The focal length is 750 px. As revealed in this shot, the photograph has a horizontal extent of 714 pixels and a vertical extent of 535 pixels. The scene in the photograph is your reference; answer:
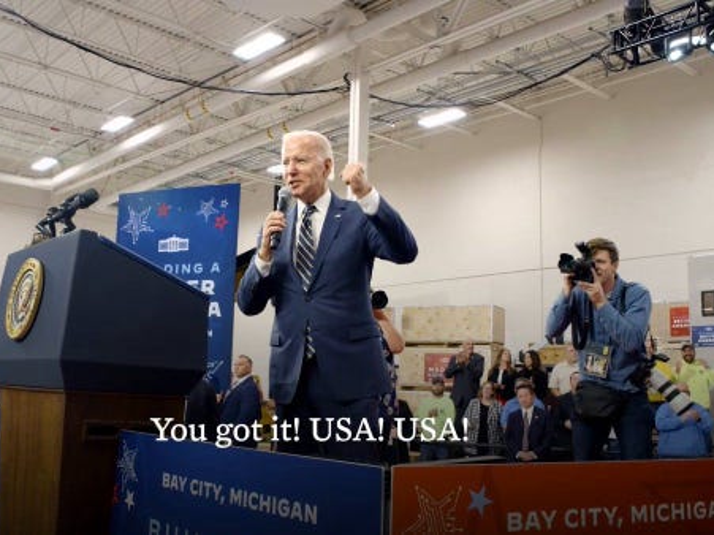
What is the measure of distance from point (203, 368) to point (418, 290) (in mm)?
11902

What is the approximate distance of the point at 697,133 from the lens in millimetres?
10890

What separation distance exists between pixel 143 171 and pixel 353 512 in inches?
681

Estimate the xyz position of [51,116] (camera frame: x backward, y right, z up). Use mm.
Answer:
(-14045, -5851, 2898)

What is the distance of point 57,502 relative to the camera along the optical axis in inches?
75.2

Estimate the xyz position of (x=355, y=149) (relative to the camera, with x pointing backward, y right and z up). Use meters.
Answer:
(-9.32, -0.02, 1.46)

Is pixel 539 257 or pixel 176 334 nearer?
pixel 176 334

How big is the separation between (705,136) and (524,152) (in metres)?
2.86

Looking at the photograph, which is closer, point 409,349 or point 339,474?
point 339,474

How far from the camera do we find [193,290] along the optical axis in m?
2.32

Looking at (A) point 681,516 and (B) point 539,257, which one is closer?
(A) point 681,516

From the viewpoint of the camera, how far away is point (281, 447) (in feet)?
6.83

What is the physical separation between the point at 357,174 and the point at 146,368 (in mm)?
830

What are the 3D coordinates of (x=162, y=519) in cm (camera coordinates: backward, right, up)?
(-180, -47, -62)

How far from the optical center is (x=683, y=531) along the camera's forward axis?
1675mm

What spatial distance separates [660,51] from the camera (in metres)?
7.58

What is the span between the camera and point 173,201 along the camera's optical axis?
18.1ft

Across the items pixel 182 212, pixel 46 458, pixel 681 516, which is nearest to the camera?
pixel 681 516

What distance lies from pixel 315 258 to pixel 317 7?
19.9 feet

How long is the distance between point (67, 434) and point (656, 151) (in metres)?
10.8

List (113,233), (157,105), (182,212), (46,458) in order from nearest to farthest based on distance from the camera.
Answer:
1. (46,458)
2. (182,212)
3. (157,105)
4. (113,233)

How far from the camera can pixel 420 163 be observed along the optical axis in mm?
14589

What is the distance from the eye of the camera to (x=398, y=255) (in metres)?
2.06
